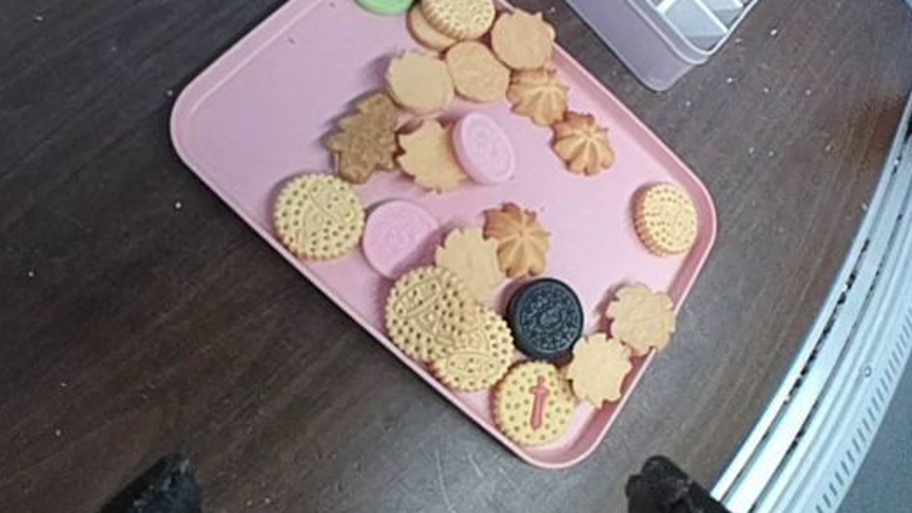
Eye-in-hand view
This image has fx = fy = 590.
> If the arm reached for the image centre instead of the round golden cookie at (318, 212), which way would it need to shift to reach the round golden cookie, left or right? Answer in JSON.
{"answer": "left"}
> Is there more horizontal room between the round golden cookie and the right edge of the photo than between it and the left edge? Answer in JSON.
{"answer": "yes"}
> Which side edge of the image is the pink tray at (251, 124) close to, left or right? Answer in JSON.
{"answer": "left"}
